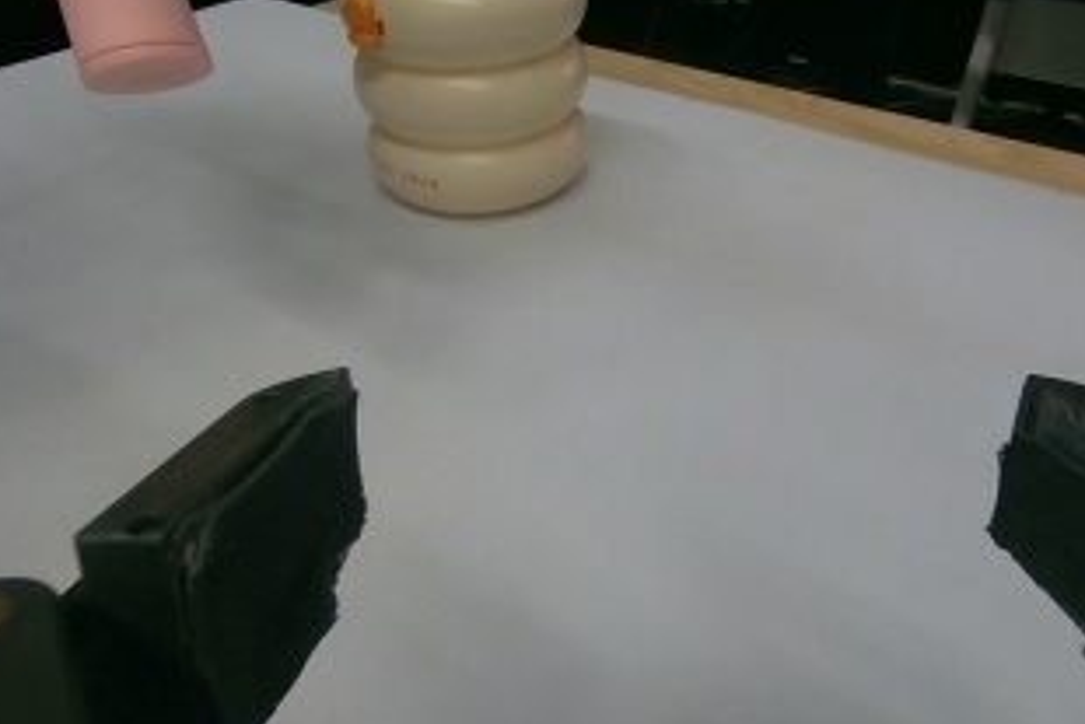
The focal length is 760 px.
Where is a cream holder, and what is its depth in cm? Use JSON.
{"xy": [460, 15], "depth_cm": 28.0}
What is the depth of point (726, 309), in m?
0.289
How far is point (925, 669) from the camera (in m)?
0.181
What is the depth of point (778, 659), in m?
0.183
